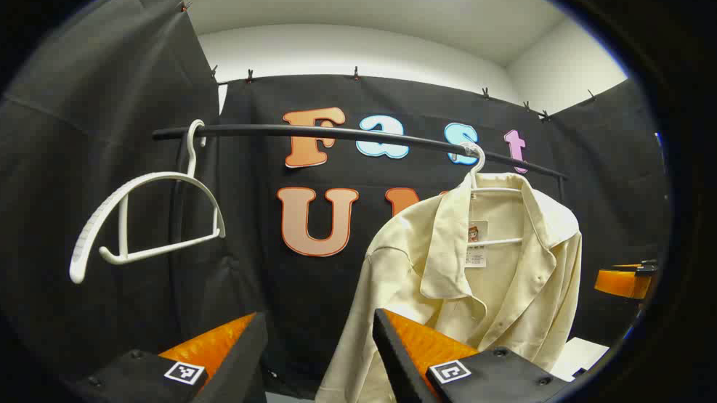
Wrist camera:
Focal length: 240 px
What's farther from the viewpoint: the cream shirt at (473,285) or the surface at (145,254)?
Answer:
cream shirt at (473,285)
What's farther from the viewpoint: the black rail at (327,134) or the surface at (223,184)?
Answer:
surface at (223,184)
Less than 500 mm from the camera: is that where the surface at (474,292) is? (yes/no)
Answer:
yes
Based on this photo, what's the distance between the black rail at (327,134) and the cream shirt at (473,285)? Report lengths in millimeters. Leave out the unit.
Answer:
362
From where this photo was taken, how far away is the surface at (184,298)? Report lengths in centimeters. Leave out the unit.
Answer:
52.8
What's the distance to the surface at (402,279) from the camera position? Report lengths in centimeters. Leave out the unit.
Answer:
35.6
